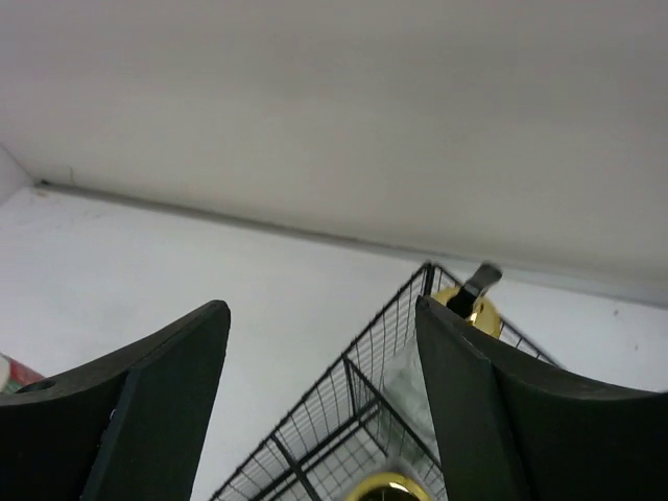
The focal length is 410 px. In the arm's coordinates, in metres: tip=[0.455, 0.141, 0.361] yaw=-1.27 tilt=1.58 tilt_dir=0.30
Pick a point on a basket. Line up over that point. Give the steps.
Basket: pixel (341, 428)
Where the gripper would land: (363, 494)
Error right in the picture ≈ -0.019 m
Error up in the picture ≈ 0.063 m
Picture right, in the arm's axes = (cos(yaw), sin(yaw)) = (cos(-1.27), sin(-1.27)) = (0.296, -0.955)
Picture up, in the arm's axes = (-sin(yaw), cos(yaw)) = (0.955, 0.296)
Move = error right · picture right + error up · picture up = -0.019 · (0.296, -0.955) + 0.063 · (0.955, 0.296) = (0.055, 0.037) m
Target = tip + move = (0.455, 0.141) + (0.055, 0.037) = (0.510, 0.178) m
Length of the move = √(0.055² + 0.037²) = 0.066 m
Lined up before moving (within 0.02 m)? 0.066 ≥ 0.02, so no
